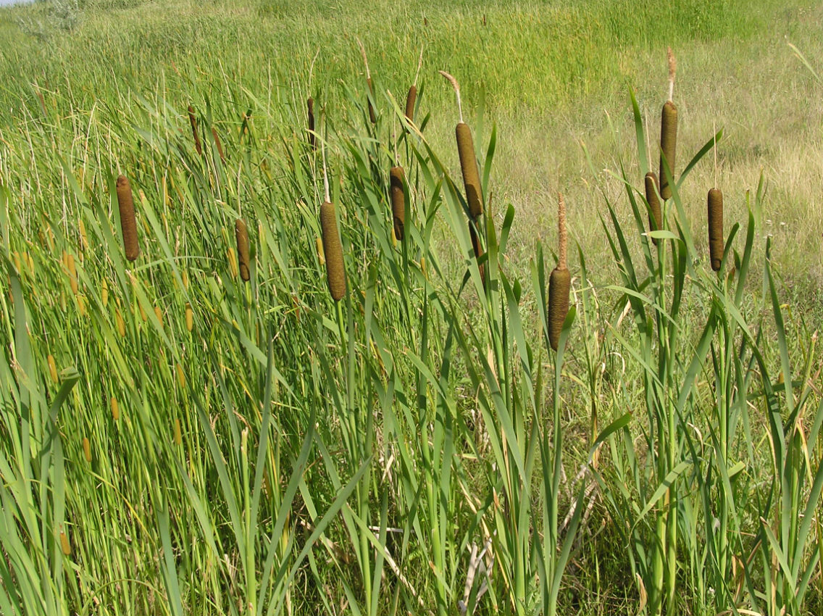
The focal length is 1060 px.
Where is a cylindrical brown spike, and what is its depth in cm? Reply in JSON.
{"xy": [332, 252], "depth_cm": 158.6}
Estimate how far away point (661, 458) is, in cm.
182.7
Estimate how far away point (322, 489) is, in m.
2.34
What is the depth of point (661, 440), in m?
1.82
